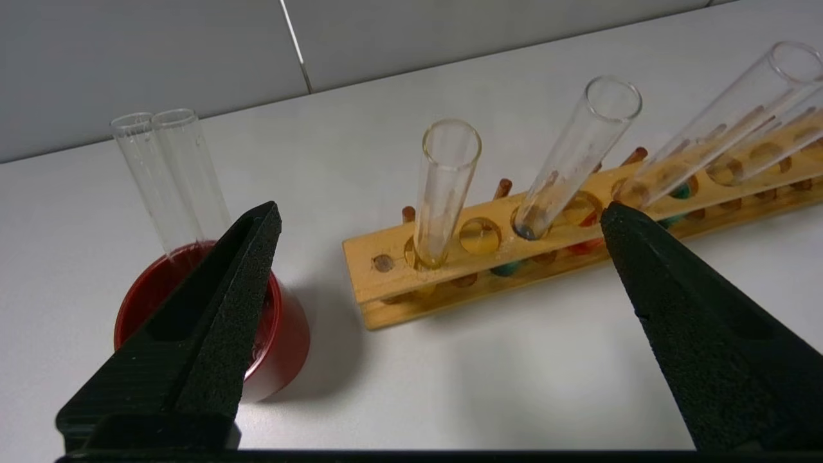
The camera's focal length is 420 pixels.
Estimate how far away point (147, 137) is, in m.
0.165
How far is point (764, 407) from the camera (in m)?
0.065
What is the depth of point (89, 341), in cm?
29.0
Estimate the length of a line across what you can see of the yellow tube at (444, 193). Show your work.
Physical span ≈ 1.8 cm
Endpoints: (419, 191), (466, 195)
Span in the image = √((466 - 419)² + (195 - 191)²) = 47 px
